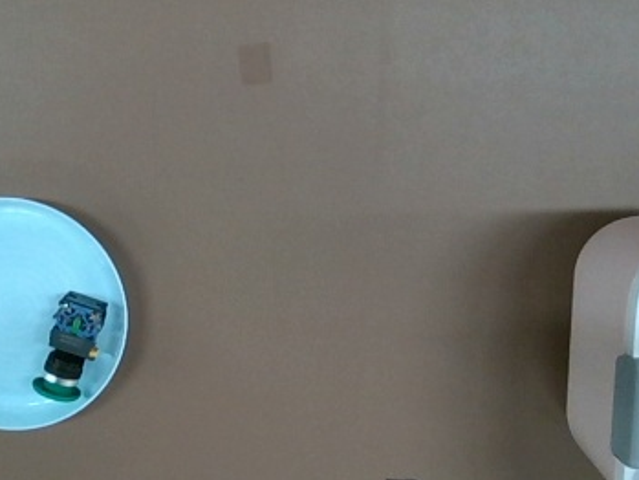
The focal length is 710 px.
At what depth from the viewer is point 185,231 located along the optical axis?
1.781 ft

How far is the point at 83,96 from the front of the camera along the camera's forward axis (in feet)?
1.700

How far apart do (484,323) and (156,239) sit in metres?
0.265

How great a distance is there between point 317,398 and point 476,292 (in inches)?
5.93

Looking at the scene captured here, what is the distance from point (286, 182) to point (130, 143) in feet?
0.402

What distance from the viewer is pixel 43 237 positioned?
20.84 inches

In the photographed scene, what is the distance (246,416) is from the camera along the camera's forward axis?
1.874 feet

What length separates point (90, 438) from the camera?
0.560 metres

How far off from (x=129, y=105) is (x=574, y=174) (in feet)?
1.125

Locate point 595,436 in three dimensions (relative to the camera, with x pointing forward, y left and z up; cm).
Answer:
(51.2, -18.6, -13.4)

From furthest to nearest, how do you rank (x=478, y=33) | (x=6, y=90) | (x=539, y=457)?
(x=539, y=457) > (x=478, y=33) > (x=6, y=90)

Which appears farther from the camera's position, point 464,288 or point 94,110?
point 464,288

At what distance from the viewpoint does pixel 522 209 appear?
0.569 m

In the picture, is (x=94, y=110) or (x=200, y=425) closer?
(x=94, y=110)

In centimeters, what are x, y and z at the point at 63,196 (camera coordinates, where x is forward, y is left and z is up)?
(52.8, 19.8, 3.3)

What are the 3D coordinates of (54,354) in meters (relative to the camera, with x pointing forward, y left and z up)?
(0.520, 0.202, -0.087)

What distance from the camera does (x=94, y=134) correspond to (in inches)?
20.62

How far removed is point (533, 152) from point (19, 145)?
0.393 metres

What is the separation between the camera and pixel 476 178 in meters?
0.561

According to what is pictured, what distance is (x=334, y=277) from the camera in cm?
56.1

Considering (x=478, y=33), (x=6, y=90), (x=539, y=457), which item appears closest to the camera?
(x=6, y=90)

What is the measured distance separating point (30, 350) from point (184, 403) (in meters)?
0.130
